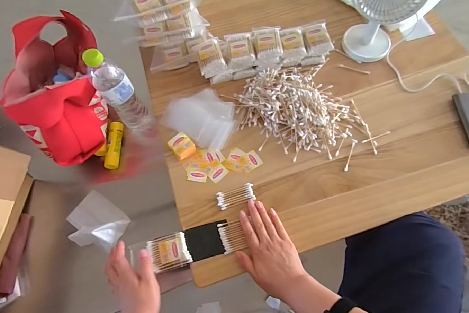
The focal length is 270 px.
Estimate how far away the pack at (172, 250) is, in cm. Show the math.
Opposite edges: (151, 259), (187, 248)
Physical span ~ 7.1 cm
Apparent span = sqrt((187 - 151)**2 + (259 - 248)**2) = 38 px
Depth = focal length * physical span / apparent span = 270 * 7.1 / 38 = 50.4 cm
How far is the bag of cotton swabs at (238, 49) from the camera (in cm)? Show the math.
Opposite edges: (238, 33), (243, 69)
Physical span ~ 8.2 cm
Apparent span = sqrt((243 - 238)**2 + (69 - 33)**2) = 36 px
Depth = focal length * physical span / apparent span = 270 * 8.2 / 36 = 61.5 cm
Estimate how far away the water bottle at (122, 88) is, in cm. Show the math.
Opposite edges: (84, 51), (152, 133)
Physical span ~ 22.8 cm
Apparent span = sqrt((152 - 84)**2 + (133 - 51)**2) = 107 px
Depth = focal length * physical span / apparent span = 270 * 22.8 / 107 = 57.5 cm
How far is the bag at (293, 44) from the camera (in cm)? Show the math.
Opposite edges: (293, 27), (299, 61)
Physical span ~ 8.2 cm
Apparent span = sqrt((299 - 293)**2 + (61 - 27)**2) = 35 px
Depth = focal length * physical span / apparent span = 270 * 8.2 / 35 = 63.3 cm
